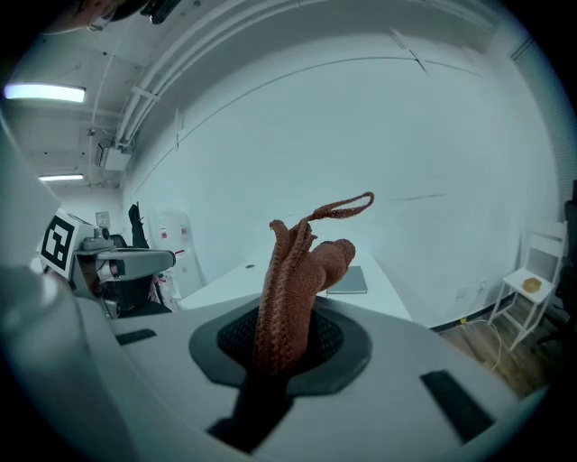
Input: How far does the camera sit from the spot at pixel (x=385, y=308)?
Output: Approx. 33.5 centimeters
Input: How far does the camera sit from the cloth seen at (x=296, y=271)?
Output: Approx. 7.7 centimeters
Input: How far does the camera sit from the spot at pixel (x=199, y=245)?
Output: Approx. 124.1 centimeters
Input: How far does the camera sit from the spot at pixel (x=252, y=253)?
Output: Approx. 100.8 centimeters
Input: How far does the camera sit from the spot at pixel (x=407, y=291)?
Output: Approx. 66.3 centimeters
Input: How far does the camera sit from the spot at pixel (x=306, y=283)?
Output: Approx. 7.5 centimeters
